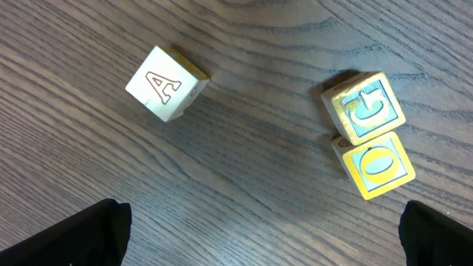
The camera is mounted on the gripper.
On the wrist cam picture, the cream lettered wooden cube at (x=362, y=105) is away from where the fingers aim, vertically, by 2 cm up.
The horizontal offset in the image from the tool tip to the cream lettered wooden cube at (x=362, y=105) is 6 cm right.
Looking down the gripper's axis, the fingertips are behind the cream lettered wooden cube at (x=362, y=105) by 6 cm.
